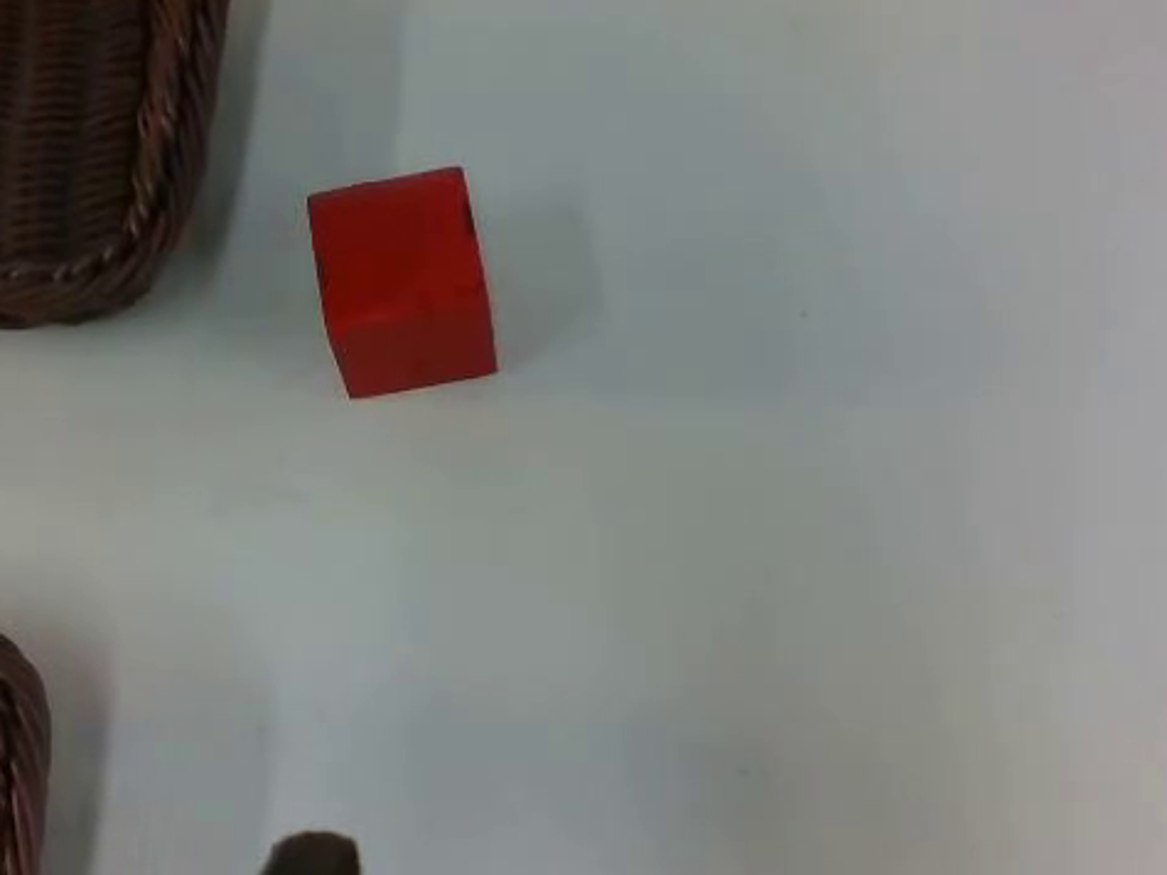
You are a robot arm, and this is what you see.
What's the actual width across the red cube, in millimetres? Roughly is fine. Tell me briefly.

The width of the red cube is 48 mm.

